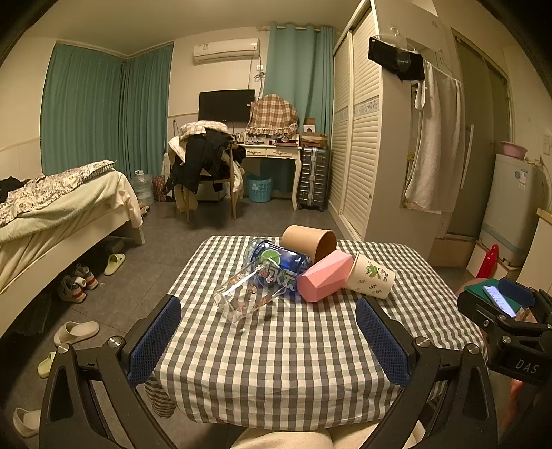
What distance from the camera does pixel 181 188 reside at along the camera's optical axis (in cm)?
180.2

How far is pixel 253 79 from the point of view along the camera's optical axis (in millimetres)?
2155

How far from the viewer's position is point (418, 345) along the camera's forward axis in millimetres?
61

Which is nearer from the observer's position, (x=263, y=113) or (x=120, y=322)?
(x=120, y=322)

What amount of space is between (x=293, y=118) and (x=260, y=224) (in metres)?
1.380

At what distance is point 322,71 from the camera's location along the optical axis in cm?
199.3

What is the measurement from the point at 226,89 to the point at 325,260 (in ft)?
9.096

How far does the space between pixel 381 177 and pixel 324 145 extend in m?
1.255

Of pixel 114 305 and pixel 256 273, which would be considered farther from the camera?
pixel 114 305

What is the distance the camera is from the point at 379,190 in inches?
43.85

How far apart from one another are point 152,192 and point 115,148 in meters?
1.279

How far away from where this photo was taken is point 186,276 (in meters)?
0.382

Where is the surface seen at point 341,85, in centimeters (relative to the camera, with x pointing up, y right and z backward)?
(161.8, 78.5, -174.7)

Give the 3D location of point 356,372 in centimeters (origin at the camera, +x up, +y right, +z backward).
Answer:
(-16.9, 11.0, -20.8)

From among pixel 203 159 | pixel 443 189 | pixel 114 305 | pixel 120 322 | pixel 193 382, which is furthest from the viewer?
pixel 203 159

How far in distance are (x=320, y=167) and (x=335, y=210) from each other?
1.611 feet

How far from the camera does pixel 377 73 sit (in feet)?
3.126

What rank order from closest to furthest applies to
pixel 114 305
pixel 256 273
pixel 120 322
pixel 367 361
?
pixel 367 361 < pixel 256 273 < pixel 120 322 < pixel 114 305

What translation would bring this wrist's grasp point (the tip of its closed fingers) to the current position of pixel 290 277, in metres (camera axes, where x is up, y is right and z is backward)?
(-0.029, 0.035, -0.196)

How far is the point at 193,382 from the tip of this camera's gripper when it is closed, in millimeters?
178

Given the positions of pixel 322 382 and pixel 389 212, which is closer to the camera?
pixel 322 382

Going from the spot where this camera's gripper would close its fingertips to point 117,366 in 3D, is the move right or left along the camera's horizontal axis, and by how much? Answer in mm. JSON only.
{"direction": "left", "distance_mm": 53}

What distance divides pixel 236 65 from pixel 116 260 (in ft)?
8.635

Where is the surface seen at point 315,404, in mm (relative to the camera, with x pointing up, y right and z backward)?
(-193, 54, -184)

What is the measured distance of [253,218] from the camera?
2.102 m

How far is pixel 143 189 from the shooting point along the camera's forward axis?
7.472 feet

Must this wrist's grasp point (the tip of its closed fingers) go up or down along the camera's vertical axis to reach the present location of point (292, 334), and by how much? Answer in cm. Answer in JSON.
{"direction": "down", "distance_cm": 10.1}
